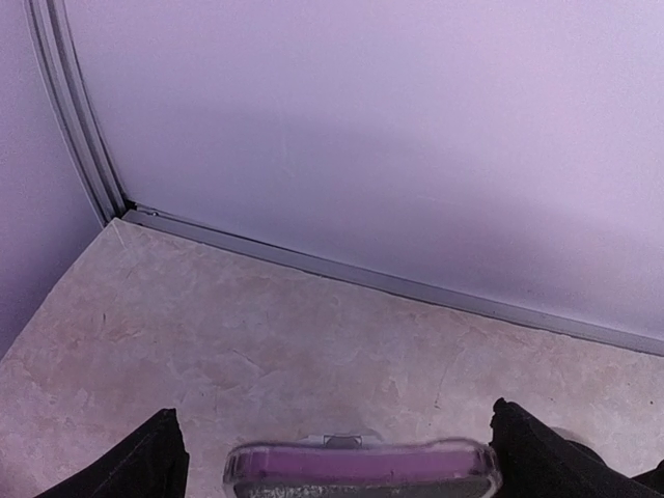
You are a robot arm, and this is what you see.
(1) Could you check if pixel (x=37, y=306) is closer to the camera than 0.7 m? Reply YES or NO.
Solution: YES
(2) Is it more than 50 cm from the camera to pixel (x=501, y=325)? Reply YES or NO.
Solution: NO
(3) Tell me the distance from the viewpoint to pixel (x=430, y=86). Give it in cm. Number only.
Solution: 22.0
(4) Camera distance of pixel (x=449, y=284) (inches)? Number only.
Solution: 13.5
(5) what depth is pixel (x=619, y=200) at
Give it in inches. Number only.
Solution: 8.6
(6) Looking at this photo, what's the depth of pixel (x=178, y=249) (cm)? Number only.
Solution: 35.5
